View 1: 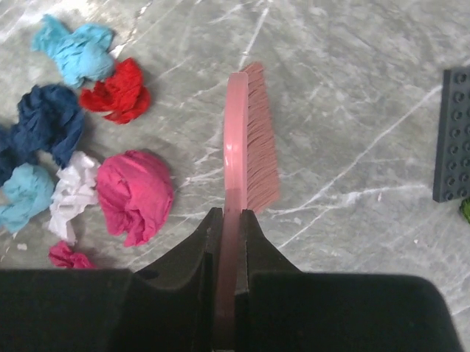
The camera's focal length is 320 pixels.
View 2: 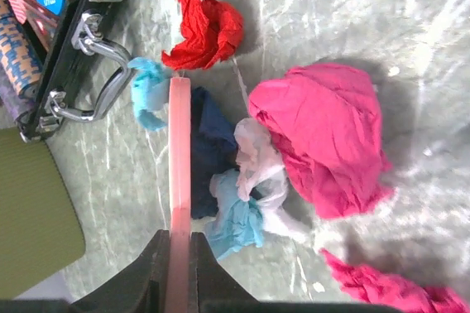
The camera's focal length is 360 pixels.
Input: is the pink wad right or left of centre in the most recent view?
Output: Right
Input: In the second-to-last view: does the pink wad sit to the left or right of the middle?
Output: Left
